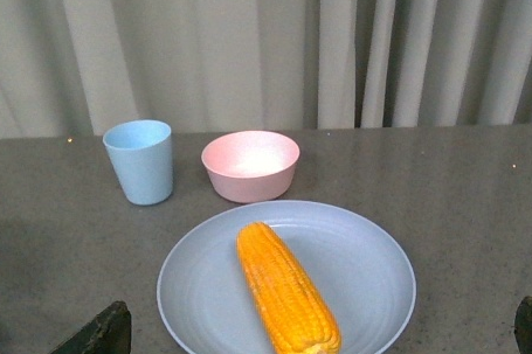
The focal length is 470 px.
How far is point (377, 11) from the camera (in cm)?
63.2
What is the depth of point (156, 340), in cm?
38.7
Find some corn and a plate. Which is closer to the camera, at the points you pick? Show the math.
Corn: pixel (299, 324), depth ≈ 34.5 cm
Plate: pixel (359, 269), depth ≈ 45.2 cm
Compare the depths: 34.5 < 45.2
Answer: corn
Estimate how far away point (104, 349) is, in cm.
8.5
